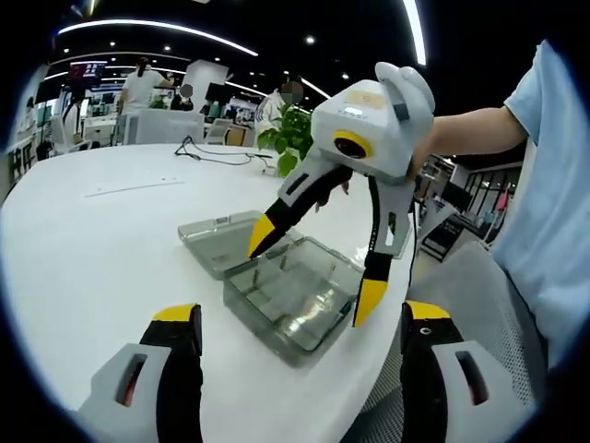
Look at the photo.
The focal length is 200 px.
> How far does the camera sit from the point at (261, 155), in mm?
1046 millimeters
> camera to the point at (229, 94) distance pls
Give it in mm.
3187 millimeters
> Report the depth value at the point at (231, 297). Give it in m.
0.179 meters
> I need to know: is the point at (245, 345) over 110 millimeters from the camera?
yep
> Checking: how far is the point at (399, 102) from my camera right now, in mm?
91 millimeters
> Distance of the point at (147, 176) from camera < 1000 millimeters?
yep
